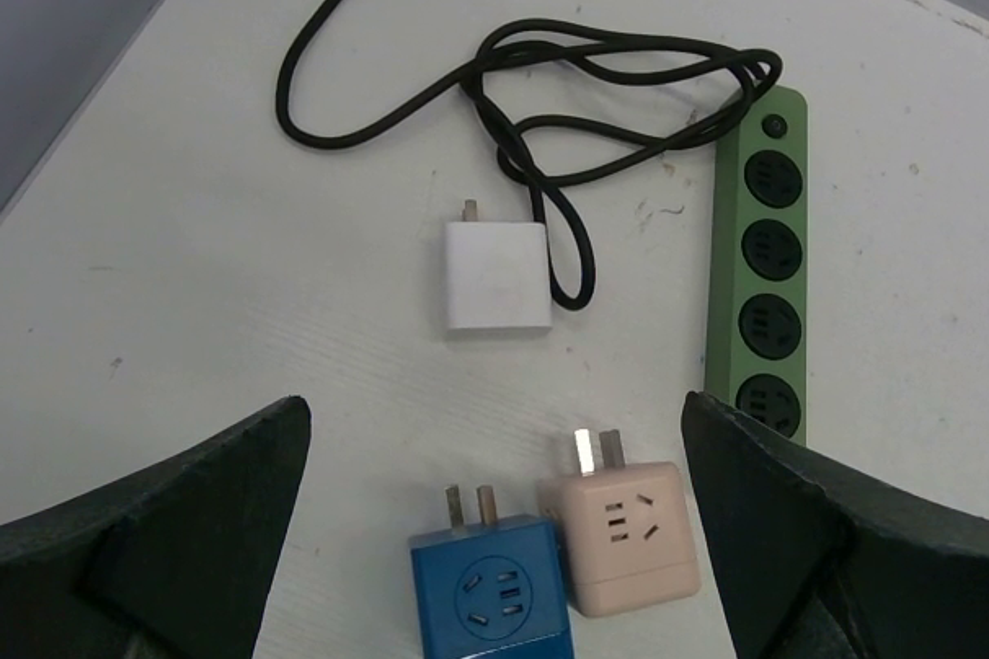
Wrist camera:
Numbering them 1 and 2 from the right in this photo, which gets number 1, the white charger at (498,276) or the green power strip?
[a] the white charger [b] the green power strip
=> b
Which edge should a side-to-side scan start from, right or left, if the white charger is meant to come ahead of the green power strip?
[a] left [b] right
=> a
